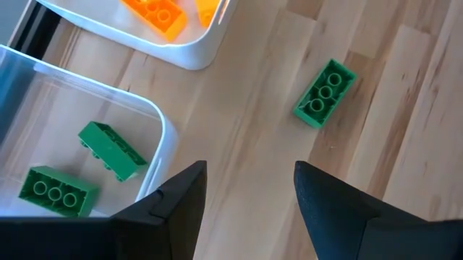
1. The yellow-orange block located at <160, 13> is fixed in place; which horizontal direction should the green block located at <319, 101> be shifted to reach it?
A) right B) left
B
2. Moving the yellow-orange block located at <160, 13> toward the green block located at <319, 101>: up or down, as seen in the picture?
A) up B) down
B
3. Is the green block located at <319, 101> too wide to fit in the gripper, which opens to 7.2 cm?
A) Yes B) No
B
